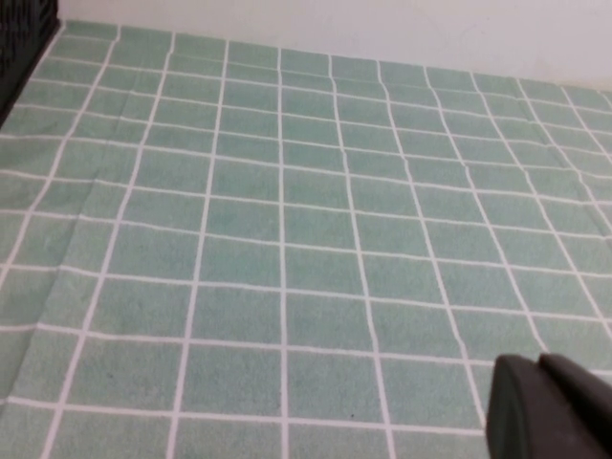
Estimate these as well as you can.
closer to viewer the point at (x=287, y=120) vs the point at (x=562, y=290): The point at (x=562, y=290).
